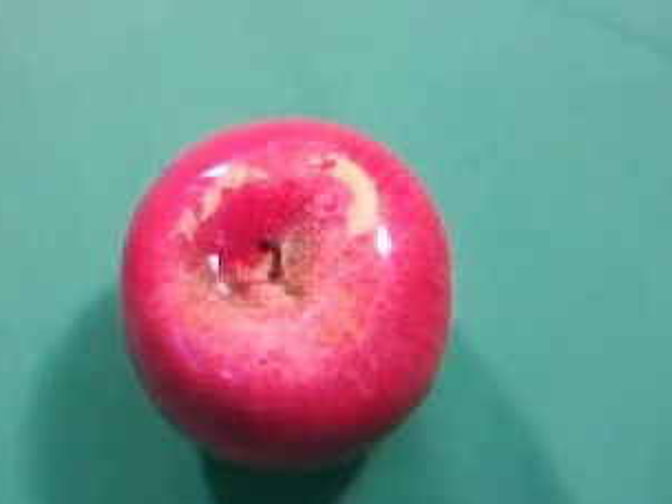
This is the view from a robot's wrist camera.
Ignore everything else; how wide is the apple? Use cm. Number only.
6.9

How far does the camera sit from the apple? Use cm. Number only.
22.9

